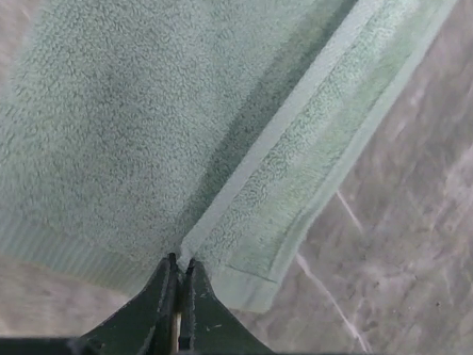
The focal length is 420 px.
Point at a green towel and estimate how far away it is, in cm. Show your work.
Pixel: (185, 109)
Edge pixels: (36, 15), (354, 161)
Size in pixels = √((354 − 36)² + (161 − 15)²) = 350 px
Physical size ≈ 13.0 cm
Depth = focal length × physical size ÷ size in pixels = 420 × 13.0 ÷ 350 = 15.6 cm
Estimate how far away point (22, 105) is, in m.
0.139
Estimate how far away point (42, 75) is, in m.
0.137
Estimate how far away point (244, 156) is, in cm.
16.1
